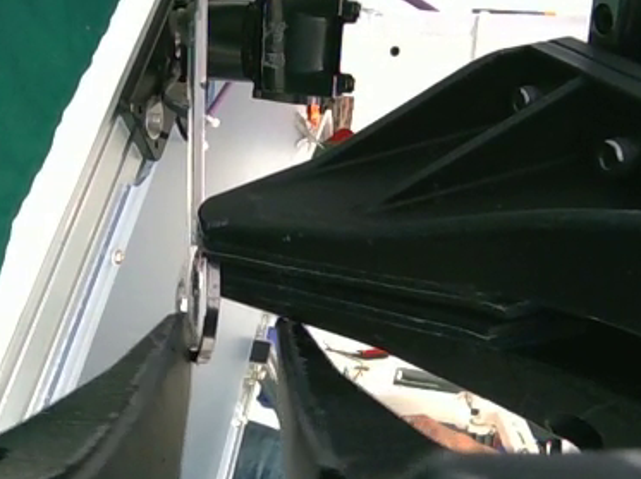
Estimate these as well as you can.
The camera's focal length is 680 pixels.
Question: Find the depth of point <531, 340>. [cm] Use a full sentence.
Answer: From where the picture was taken, point <531, 340> is about 11.7 cm away.

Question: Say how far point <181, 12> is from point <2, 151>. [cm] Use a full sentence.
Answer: The Euclidean distance from point <181, 12> to point <2, 151> measures 21.8 cm.

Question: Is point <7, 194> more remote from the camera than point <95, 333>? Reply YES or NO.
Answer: NO.

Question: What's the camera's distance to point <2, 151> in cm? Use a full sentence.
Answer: The z-distance from the camera to point <2, 151> is 32.3 cm.

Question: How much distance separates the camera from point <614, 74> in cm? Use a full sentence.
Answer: The range from the camera to point <614, 74> is 12.6 cm.

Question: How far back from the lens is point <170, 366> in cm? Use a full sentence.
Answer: The z-distance from the camera to point <170, 366> is 11.5 cm.

